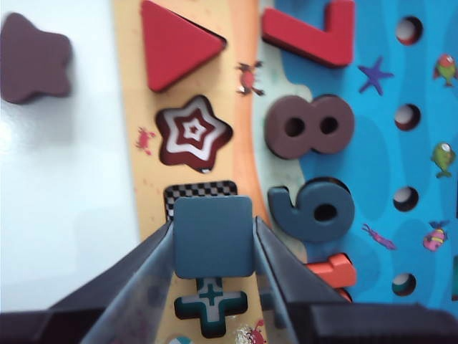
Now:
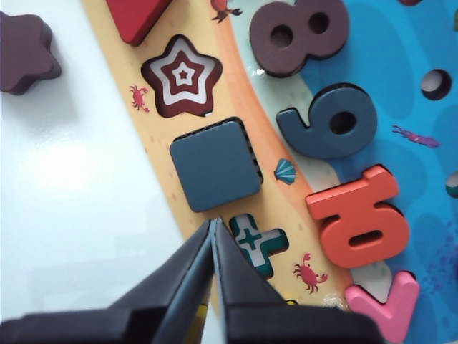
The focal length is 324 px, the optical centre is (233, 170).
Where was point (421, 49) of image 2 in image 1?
[401, 168]
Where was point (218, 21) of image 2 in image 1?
[241, 95]
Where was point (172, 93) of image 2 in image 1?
[177, 143]
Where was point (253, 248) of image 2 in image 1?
[211, 304]
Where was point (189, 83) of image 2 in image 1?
[197, 139]
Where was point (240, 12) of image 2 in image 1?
[262, 93]
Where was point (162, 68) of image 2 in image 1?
[175, 118]
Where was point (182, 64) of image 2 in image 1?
[196, 120]
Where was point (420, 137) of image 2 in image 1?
[382, 239]
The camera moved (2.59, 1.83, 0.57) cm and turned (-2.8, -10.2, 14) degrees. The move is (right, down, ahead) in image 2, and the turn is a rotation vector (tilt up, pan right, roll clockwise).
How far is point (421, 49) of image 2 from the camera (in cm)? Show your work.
Match in image 1: (401, 168)
Lens distortion: small
With the camera's turn undone = (401, 168) rotated by (2.8, 10.2, -14) degrees = (475, 98)
Parallax in x = 475 - 421 = 54 px
Pixels from centre = 475 - 233 = 242 px
Depth = (focal length × move right - pixels from centre × move ahead) / parallax = (324 × 2.59 - 242 × 0.57) / 54 = (839.16 - 137.94) / 54 = 701.22 / 54 = 13.0 cm
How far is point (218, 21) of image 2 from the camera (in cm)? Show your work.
Match in image 1: (241, 95)
Lens distortion: small
With the camera's turn undone = (241, 95) rotated by (2.8, 10.2, -14) degrees = (278, 70)
Parallax in x = 278 - 218 = 60 px
Pixels from centre = 278 - 233 = 45 px
Depth = (focal length × move right - pixels from centre × move ahead) / parallax = (324 × 2.59 - 45 × 0.57) / 60 = (839.16 - 25.65) / 60 = 813.51 / 60 = 13.6 cm
